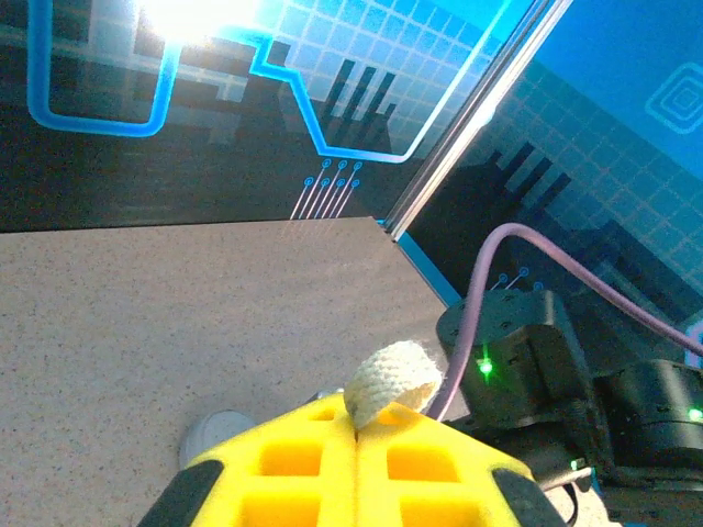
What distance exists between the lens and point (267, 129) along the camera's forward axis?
0.60m

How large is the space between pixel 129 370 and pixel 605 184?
71.7 cm

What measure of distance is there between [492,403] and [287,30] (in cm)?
47.2

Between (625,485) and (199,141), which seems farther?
(199,141)

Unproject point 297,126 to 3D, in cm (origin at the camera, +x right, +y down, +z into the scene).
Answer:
(-8.0, -19.9, 62.6)

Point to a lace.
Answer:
(392, 379)

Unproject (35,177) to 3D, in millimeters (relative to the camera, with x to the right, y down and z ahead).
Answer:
(-351, -95, 470)

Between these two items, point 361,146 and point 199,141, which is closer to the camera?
point 199,141

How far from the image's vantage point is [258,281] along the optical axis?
0.63 meters

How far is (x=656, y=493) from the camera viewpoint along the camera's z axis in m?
0.21

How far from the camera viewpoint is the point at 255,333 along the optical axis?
1.847 feet

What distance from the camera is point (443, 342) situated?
247mm

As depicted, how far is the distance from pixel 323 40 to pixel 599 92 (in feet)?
1.45

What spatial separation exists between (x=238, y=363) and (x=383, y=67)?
1.522 ft

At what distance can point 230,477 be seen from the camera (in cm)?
6.0

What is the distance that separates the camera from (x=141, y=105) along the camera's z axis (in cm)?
47.7

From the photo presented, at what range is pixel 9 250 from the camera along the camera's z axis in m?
0.48

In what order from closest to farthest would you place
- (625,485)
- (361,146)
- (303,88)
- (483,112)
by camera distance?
(625,485) < (303,88) < (361,146) < (483,112)
